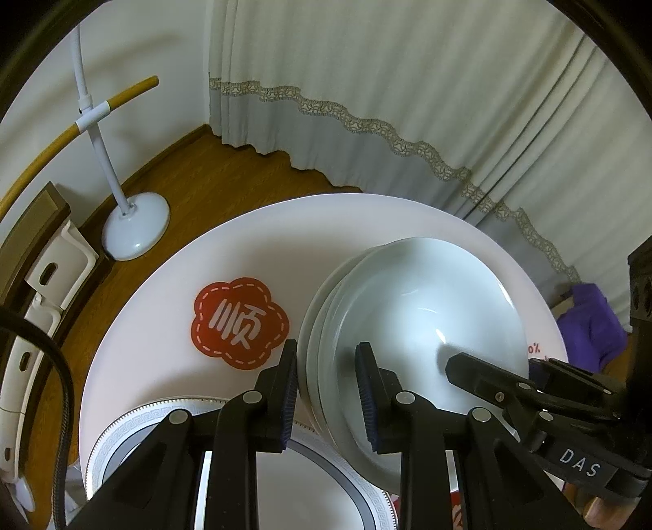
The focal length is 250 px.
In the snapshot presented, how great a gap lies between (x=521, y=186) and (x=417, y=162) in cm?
43.6

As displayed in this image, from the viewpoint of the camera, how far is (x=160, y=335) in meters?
0.185

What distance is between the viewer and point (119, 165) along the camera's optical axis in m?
0.880

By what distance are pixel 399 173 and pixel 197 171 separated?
99.7cm

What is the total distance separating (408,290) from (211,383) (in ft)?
0.527

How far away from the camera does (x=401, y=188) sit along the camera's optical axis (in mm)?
1082

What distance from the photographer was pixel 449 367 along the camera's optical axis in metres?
0.158

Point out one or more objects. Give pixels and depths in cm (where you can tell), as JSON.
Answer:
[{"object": "patterned plate", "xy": [318, 481]}, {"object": "purple cloth", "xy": [591, 326]}, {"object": "lace-trimmed curtain", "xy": [408, 82]}, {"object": "red flower-shaped sticker", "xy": [238, 322], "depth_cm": 20.7}, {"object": "wooden floor", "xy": [196, 163], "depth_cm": 116.4}, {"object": "bench", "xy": [261, 241]}]

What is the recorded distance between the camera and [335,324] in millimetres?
118

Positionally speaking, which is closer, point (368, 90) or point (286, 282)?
point (286, 282)

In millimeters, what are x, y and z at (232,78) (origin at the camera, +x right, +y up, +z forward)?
(-438, 979, 872)

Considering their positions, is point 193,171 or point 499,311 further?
point 193,171

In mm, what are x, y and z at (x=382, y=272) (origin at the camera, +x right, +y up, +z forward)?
(31, 8, 141)

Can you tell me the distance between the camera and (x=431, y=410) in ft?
0.228

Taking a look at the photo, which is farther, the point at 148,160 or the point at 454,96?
the point at 148,160

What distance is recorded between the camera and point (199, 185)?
111.4 cm

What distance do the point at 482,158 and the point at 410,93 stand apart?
352 millimetres

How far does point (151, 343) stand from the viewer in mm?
180
